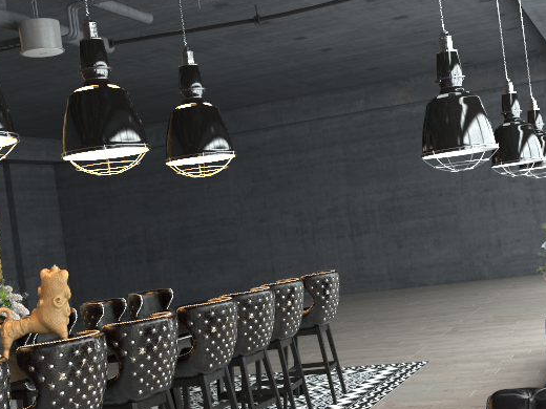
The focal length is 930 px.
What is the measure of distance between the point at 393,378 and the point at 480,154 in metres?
11.1

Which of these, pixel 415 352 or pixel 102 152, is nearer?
pixel 102 152

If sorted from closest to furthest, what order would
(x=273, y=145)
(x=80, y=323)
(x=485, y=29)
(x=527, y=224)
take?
1. (x=485, y=29)
2. (x=527, y=224)
3. (x=273, y=145)
4. (x=80, y=323)

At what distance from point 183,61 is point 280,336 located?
2.55 meters

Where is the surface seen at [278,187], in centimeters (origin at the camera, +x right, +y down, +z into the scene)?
(13, -38, 2050)

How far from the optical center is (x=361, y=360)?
9.92 m

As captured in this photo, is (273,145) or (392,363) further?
(273,145)

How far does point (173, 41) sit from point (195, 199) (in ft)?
27.3

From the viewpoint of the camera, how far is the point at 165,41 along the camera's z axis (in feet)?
43.2

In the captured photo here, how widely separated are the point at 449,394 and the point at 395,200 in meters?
12.3

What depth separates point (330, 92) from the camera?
780 inches

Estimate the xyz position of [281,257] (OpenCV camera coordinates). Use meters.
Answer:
(0.20, 1.17, 20.50)

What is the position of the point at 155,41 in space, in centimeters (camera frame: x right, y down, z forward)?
(-161, -225, 1311)

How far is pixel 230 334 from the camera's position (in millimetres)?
5770

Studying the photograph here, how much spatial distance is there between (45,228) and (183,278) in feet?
11.5

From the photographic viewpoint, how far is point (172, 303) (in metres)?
21.6

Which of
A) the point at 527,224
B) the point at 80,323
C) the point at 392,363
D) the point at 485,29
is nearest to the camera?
the point at 392,363

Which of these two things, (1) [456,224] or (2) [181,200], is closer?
(1) [456,224]

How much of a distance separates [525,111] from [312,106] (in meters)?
4.47

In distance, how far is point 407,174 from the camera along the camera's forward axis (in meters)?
19.4

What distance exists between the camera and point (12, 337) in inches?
222

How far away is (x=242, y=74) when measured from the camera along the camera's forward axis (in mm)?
16555

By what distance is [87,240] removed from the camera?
22.4m
